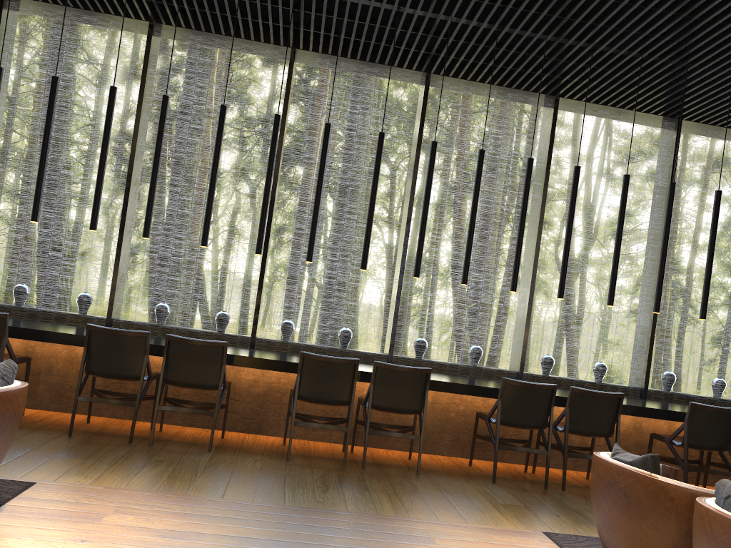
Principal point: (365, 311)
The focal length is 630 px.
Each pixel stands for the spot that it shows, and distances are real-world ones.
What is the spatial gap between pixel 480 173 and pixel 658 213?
280 cm

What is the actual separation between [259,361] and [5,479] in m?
2.17

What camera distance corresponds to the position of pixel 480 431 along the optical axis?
581cm

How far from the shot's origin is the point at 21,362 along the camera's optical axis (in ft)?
16.1

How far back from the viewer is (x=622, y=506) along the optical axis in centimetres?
297

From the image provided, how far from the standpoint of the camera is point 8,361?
303 cm

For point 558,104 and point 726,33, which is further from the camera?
point 558,104

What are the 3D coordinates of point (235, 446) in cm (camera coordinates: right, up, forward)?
(-103, -107, 500)

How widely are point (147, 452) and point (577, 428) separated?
3339 mm

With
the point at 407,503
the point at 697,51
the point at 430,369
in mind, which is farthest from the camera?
the point at 697,51

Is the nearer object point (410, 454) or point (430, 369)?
point (430, 369)

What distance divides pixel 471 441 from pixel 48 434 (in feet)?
11.5

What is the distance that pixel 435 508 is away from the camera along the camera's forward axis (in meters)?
4.01

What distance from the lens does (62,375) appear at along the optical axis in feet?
17.7

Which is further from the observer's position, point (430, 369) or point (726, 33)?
point (726, 33)

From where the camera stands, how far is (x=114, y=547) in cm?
272

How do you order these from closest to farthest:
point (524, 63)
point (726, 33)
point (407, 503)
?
point (407, 503) < point (726, 33) < point (524, 63)

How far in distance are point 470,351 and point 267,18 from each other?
4.13 m

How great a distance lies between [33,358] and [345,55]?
436 cm

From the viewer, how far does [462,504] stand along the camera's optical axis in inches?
165

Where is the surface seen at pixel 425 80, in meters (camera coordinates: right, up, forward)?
(0.67, 2.55, 6.98)

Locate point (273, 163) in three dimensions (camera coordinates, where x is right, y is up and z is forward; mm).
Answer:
(-822, 1313, 5618)

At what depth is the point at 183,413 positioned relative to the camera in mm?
5502
